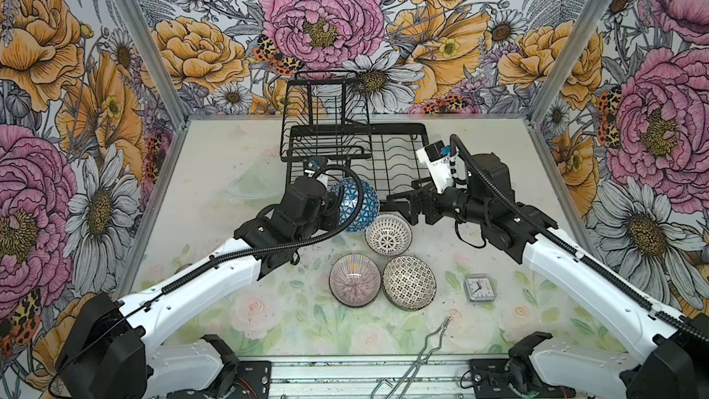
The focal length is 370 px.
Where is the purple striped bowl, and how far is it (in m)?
(355, 280), 0.867 m
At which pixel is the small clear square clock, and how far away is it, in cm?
(479, 288), 85.8 cm
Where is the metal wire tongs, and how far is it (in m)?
(397, 386), 0.750 m
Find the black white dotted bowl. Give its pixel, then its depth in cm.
(409, 283), 85.8 cm
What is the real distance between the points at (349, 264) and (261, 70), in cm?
63.6
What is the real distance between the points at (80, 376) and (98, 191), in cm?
54.2
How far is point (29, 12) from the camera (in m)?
0.669
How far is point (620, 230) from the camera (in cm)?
90.6
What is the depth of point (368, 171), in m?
1.074
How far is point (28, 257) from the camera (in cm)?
66.7
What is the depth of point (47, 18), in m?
0.711
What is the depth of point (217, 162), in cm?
111.7
